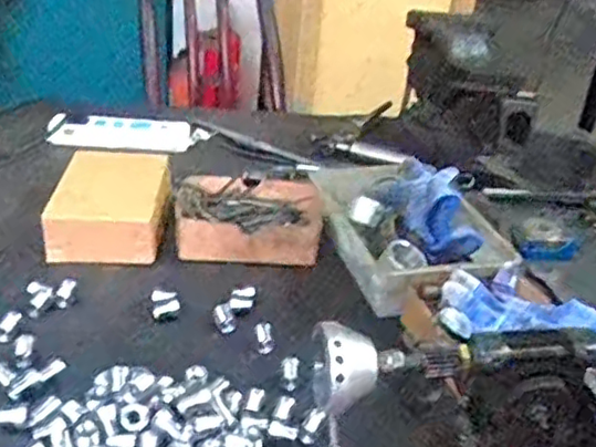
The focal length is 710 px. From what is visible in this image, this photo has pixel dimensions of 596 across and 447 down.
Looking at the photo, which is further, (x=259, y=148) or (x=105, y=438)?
(x=259, y=148)

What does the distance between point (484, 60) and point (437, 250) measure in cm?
54.1

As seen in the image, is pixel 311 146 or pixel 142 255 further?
pixel 311 146

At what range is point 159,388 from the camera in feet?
1.92

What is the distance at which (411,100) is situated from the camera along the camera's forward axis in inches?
53.94

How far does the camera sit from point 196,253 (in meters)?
0.80

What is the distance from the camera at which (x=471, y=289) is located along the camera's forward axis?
718mm

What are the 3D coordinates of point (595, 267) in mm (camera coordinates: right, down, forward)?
(394, 58, 928)

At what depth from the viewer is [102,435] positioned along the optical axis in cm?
55.2

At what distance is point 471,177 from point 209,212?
1.385 feet

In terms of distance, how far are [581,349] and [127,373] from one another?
0.35 metres

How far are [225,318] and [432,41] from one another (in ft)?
2.38

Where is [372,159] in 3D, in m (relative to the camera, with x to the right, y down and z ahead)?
(0.118, -0.101, 1.119)

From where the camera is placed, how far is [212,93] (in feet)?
6.47

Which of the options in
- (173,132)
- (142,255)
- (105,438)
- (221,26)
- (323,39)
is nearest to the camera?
(105,438)

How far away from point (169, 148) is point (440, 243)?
490 mm

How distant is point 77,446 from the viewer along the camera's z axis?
54.2 centimetres

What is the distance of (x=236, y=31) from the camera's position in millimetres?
2028

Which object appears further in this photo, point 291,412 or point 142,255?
point 142,255

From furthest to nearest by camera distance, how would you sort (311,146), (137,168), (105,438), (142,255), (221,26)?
(221,26), (311,146), (137,168), (142,255), (105,438)

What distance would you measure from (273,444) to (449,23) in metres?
0.86

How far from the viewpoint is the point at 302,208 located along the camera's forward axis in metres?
0.91

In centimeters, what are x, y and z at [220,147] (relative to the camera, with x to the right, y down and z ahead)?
(-12.7, -12.4, 115.9)
